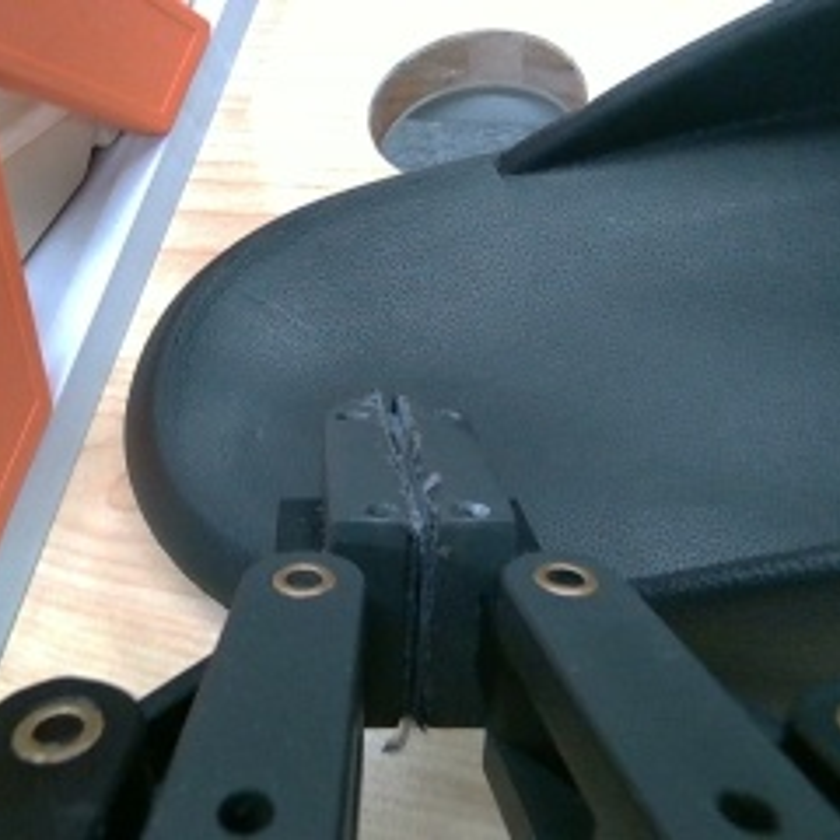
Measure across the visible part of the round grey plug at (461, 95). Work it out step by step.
Real span ≈ 5.0 cm
Endpoints: (369, 119), (576, 67)
Apparent span = √((576 - 369)² + (119 - 67)²) = 213 px
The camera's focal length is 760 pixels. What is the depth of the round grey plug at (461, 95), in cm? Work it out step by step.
Distance from the camera = focal length × real span / apparent span = 760 × 5.0 / 213 = 17.8 cm
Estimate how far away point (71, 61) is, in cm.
14.4
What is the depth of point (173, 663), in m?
0.134
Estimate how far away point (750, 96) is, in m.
0.132
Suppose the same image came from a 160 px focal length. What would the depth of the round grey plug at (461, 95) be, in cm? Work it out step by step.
Distance from the camera = focal length × real span / apparent span = 160 × 5.0 / 213 = 3.8 cm
